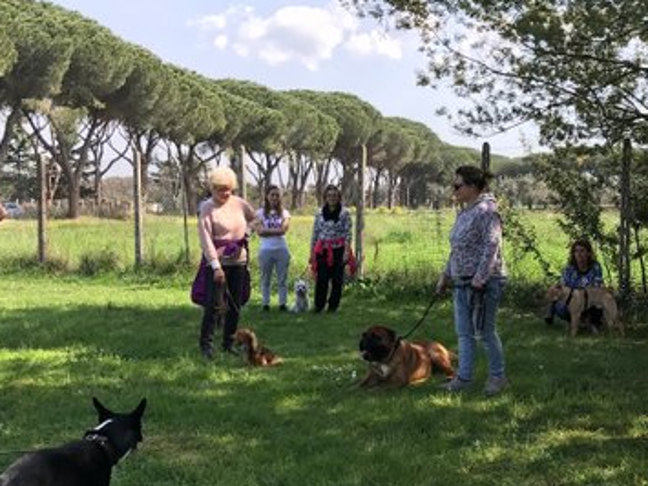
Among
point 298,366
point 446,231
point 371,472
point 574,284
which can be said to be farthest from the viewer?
point 446,231

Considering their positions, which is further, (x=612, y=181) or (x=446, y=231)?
(x=446, y=231)

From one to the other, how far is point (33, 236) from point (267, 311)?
1248cm

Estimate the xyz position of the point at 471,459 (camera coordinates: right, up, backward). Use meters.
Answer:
(0.83, -1.21, -4.38)

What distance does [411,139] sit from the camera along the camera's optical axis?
218 ft

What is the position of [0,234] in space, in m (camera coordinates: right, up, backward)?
(-8.72, 0.21, -22.44)

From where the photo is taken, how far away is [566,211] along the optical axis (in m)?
9.40

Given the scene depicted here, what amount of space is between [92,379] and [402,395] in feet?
8.18

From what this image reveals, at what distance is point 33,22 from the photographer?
1160 inches

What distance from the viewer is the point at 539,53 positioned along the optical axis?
6.64 metres

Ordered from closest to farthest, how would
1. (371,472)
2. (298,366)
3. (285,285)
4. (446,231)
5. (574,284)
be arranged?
(371,472), (298,366), (574,284), (285,285), (446,231)

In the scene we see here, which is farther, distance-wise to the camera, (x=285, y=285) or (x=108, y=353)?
(x=285, y=285)

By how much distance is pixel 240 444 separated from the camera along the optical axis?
190 inches

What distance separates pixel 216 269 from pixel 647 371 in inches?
148

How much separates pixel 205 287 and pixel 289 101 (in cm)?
4584

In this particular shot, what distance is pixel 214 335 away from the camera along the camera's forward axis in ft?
25.7

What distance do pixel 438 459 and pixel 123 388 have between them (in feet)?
9.14

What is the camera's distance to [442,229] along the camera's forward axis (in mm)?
13261

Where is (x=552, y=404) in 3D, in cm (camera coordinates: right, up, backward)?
(159, -113, -542)

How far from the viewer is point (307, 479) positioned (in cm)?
415

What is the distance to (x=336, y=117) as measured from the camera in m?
56.9

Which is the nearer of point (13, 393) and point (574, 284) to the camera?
point (13, 393)

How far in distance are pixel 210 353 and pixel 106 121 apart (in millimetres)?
33775
